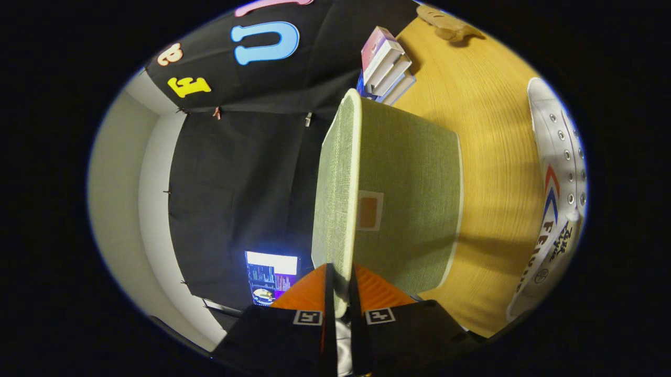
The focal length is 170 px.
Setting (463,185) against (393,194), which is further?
(463,185)

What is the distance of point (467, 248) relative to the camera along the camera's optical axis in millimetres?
177

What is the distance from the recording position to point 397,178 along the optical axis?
168 millimetres

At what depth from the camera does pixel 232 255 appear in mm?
922

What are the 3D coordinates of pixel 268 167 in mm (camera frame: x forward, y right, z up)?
(990, -444, 200)

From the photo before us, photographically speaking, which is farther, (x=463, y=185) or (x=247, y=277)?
(x=247, y=277)

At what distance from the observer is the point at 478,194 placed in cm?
17.3

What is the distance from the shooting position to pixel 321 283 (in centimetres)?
10.5

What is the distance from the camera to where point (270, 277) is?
2.999 ft

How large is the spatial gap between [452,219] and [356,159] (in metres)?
0.171

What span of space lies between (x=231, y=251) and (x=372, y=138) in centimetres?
117.7

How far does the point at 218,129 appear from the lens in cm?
90.8

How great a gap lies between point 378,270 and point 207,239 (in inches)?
48.04

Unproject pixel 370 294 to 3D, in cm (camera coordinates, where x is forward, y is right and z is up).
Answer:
(8.7, 1.9, -6.9)

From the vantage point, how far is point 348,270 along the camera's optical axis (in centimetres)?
11.3

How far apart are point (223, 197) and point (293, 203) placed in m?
0.480

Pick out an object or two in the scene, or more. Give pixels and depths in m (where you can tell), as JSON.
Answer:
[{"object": "lit screen", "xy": [271, 277], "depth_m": 0.915}, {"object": "pale wall", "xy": [120, 173]}, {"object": "box", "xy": [409, 199], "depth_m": 0.172}, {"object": "white shoe", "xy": [555, 209]}]

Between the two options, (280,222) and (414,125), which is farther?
(280,222)
